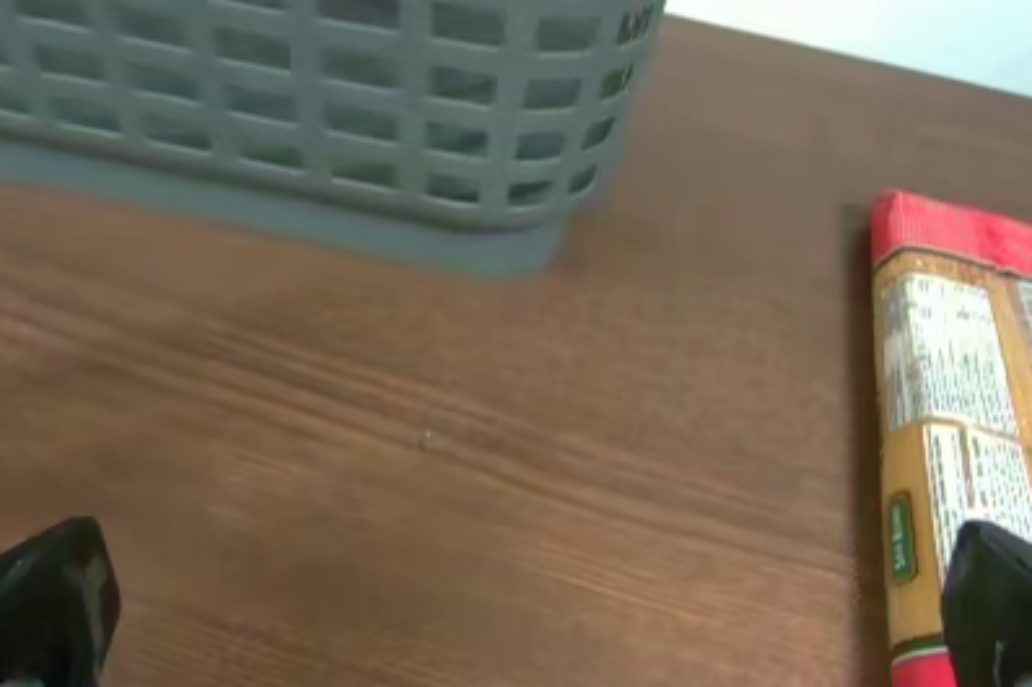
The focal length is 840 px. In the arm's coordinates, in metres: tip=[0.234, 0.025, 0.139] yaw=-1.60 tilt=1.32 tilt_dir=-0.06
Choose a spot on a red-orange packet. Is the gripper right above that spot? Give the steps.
Red-orange packet: pixel (984, 436)
Going straight down, the gripper lands: below the image
Offset right in the image: about 0.170 m
Offset up in the image: about 0.131 m
Image right, in the arm's axes = (cos(yaw), sin(yaw)) = (cos(-1.60), sin(-1.60)) = (-0.029, -1.000)
Image up, in the arm's axes = (-sin(yaw), cos(yaw)) = (1.000, -0.029)
Move = offset right * image right + offset up * image up = 0.170 * (-0.029, -1.000) + 0.131 * (1.000, -0.029) = (0.126, -0.174) m
Target = tip + move = (0.234, 0.025) + (0.126, -0.174) = (0.360, -0.149) m
Distance to move = sqrt(0.126^2 + (-0.174)^2) = 0.215 m
Lined up (within 0.02 m)? 0.215 >= 0.02, so no
